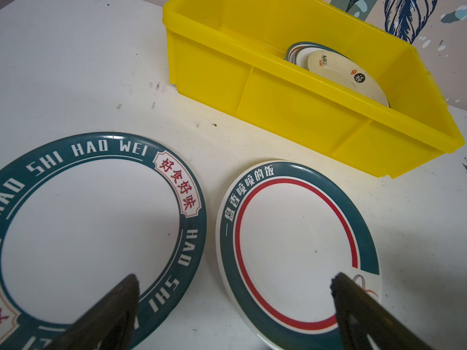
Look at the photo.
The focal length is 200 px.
Relative to the jaws, the side-to-side position of the lettered plate at (293,234) is 67 mm to the right.
Relative to the jaws, the side-to-side position of the yellow plastic bin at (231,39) is 1 mm to the left.
Seen from the hand camera, aiming at the yellow plastic bin calls for a shift up.
